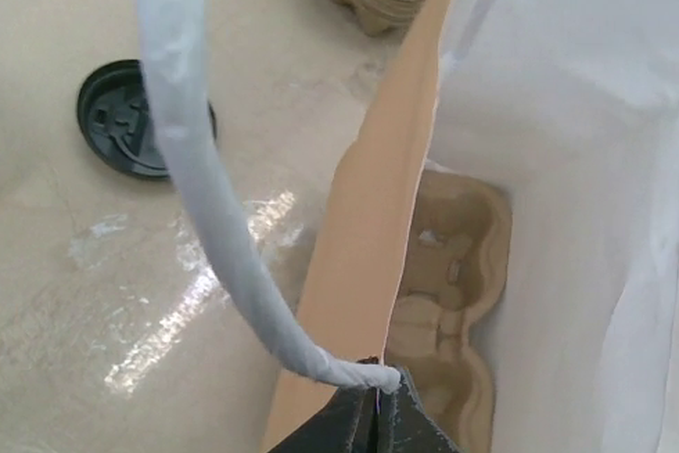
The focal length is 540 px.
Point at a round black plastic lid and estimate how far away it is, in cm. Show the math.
Location: (115, 122)
Edges: (101, 66), (129, 173)
Size in the image = √((129 − 101)² + (173 − 66)²) = 111 px
Real size ≈ 7.6 cm
Depth = focal length × real size ÷ size in the image = 540 × 7.6 ÷ 111 = 37.0 cm
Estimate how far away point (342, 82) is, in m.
0.48
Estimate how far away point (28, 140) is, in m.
0.36
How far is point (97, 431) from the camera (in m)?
0.34
